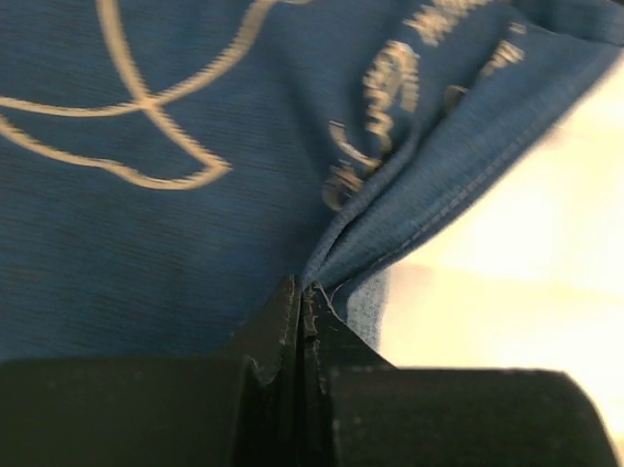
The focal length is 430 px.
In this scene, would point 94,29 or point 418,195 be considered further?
point 94,29

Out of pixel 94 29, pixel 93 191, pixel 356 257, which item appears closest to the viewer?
pixel 356 257

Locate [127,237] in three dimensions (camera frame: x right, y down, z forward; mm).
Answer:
(-83, 2, 193)

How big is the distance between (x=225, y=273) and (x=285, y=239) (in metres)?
0.03

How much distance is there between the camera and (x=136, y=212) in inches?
7.69

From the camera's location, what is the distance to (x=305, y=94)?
211 millimetres

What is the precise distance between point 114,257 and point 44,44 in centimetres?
11.9

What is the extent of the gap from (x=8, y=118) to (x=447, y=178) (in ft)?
0.69

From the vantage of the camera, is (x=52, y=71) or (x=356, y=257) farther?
(x=52, y=71)

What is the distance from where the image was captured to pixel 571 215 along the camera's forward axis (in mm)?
226

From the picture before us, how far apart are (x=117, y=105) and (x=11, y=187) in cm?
6.2

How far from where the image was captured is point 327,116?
0.685ft

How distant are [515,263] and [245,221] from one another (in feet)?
0.45

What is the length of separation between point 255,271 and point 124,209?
0.218 feet

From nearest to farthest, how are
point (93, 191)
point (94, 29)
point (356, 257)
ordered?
point (356, 257) < point (93, 191) < point (94, 29)

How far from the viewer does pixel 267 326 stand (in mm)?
107

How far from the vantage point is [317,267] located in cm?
16.8

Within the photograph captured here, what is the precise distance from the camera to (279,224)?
19.8 cm

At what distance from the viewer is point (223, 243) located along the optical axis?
19.4 cm

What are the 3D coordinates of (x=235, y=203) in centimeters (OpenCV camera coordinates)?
(-3.5, -1.4, 19.9)

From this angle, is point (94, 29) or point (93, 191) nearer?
point (93, 191)

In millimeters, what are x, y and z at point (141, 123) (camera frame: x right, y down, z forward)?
(-83, -54, 209)

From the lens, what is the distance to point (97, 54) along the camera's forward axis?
21.6 centimetres
